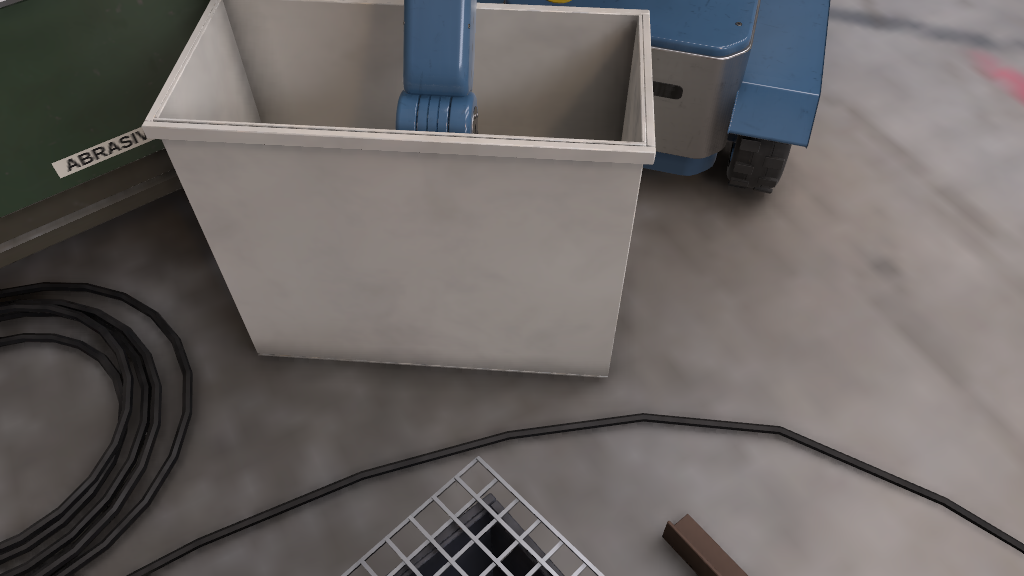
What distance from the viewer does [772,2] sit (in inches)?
45.36

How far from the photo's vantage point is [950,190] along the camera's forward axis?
120.0 cm

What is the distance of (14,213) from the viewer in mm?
893

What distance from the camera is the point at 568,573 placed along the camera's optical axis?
0.852 m

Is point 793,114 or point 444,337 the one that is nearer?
point 444,337

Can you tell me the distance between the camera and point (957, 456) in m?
0.933

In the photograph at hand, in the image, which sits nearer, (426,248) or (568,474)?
(426,248)

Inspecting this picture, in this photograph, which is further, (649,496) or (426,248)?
(649,496)

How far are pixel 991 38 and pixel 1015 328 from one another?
0.659m

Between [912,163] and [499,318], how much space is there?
0.735 metres

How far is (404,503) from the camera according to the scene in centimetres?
90.1

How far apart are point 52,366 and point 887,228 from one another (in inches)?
44.60

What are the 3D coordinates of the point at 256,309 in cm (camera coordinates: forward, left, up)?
(94.4, 29.8, -2.5)

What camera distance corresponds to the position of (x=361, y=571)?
0.854 metres

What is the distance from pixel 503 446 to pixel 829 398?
399 mm

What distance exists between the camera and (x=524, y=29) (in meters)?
0.848

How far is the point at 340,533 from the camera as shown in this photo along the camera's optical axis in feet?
2.886

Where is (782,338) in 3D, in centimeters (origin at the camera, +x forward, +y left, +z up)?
(103.7, -34.6, -6.5)

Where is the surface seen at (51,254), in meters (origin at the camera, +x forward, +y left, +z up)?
(1.129, 0.641, 0.047)

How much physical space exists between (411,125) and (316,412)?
1.328 ft

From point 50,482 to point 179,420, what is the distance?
14.9cm

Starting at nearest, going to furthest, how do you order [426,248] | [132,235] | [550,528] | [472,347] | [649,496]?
[550,528]
[426,248]
[649,496]
[472,347]
[132,235]

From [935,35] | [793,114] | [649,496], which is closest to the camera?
[649,496]
